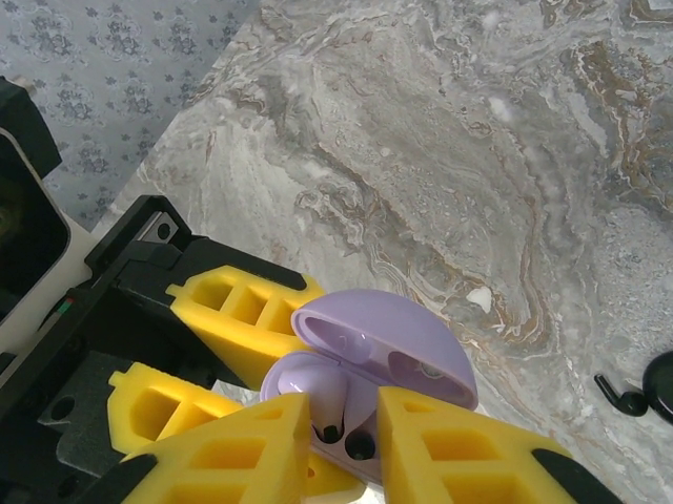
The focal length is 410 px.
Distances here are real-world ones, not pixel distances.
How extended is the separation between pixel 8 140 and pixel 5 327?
5.5 cm

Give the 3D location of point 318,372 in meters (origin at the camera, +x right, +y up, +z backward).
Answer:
(-0.005, -0.029, -0.099)

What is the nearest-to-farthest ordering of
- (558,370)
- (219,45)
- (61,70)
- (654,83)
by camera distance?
1. (558,370)
2. (654,83)
3. (61,70)
4. (219,45)

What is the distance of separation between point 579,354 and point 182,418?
0.937 feet

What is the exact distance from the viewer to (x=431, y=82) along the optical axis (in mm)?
425

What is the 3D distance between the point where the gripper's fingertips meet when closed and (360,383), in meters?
0.009

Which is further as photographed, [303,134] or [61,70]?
[61,70]

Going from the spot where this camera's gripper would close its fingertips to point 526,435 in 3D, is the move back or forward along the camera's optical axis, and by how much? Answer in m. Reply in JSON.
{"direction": "back", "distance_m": 0.026}

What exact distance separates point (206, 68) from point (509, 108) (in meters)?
0.510

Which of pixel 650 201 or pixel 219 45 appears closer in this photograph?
pixel 650 201

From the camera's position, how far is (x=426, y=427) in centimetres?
7.1

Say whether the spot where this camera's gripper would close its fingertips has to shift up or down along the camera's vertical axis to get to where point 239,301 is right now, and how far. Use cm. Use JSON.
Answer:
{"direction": "up", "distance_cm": 2.1}

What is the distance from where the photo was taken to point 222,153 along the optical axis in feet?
1.779

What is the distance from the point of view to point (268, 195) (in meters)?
0.478

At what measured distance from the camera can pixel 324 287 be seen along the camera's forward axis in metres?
0.405

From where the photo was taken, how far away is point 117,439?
0.307 feet

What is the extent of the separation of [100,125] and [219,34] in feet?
0.777

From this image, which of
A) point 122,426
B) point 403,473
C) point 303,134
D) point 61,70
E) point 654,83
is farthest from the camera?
point 61,70

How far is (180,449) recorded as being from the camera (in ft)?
0.216

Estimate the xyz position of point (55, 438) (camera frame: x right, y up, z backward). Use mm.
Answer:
(-75, -49, -107)

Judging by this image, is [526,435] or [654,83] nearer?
[526,435]

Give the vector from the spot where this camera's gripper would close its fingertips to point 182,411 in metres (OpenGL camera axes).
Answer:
(-0.039, -0.003, -0.006)

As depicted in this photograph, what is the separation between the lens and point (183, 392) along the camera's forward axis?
4.00 inches

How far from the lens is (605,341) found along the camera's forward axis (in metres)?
0.285

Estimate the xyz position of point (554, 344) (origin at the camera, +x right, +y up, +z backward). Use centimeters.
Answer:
(15.9, -6.8, -29.9)

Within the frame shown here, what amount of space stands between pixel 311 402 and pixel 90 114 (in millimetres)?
657

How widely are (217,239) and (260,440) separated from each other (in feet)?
1.464
